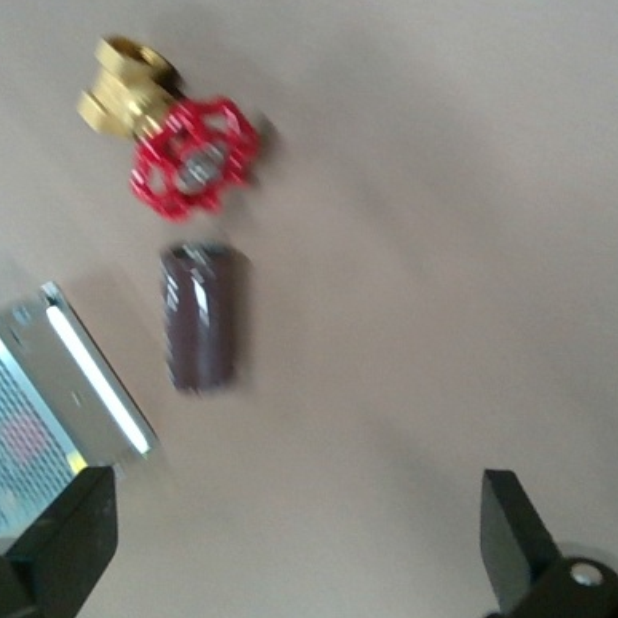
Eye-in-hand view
Operator: Measure the width of the dark cylindrical capacitor from the image. Give it in centimeters.
Robot: The dark cylindrical capacitor: about 3.0 centimeters.
Operator: Quick question, how long is the dark cylindrical capacitor, in centimeters?
Robot: It measures roughly 6.4 centimeters.
Operator: Find the distance between the dark cylindrical capacitor and the camera. Give it in centimeters.
Robot: 25.8 centimeters, roughly.
